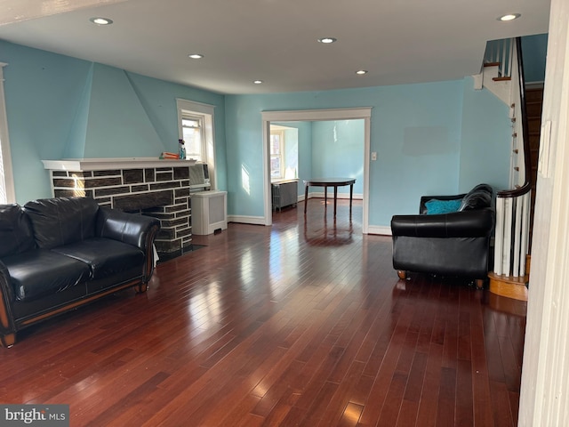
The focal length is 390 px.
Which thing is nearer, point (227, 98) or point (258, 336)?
point (258, 336)

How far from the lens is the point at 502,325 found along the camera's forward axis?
9.62ft

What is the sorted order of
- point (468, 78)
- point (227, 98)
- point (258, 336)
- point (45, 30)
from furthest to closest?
1. point (227, 98)
2. point (468, 78)
3. point (45, 30)
4. point (258, 336)

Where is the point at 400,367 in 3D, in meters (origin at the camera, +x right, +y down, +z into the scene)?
(0.71, 0.95, 2.37)

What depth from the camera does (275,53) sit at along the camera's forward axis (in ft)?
13.2

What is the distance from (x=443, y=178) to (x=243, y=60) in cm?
344

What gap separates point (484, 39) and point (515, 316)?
8.22ft

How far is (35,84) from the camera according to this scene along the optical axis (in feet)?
12.8

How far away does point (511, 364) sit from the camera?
2.38 metres

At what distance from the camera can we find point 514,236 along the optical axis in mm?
3617

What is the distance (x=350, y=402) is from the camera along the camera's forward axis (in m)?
2.04

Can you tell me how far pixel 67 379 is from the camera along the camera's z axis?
2277 millimetres

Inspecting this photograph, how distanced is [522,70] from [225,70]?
11.1 ft

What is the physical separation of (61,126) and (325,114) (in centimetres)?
385

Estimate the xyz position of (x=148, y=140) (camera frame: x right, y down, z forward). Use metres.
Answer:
(-1.79, -0.96, 5.10)

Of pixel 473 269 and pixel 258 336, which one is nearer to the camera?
pixel 258 336

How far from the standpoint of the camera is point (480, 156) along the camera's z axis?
17.6 feet

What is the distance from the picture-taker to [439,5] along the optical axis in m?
2.79

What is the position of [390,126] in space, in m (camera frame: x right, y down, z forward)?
(1.66, -1.35, 6.03)

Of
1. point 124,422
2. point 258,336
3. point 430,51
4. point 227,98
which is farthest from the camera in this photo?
point 227,98

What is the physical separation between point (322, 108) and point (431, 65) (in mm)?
2113

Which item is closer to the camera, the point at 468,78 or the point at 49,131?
the point at 49,131

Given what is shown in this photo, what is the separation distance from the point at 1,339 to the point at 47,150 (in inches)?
87.0
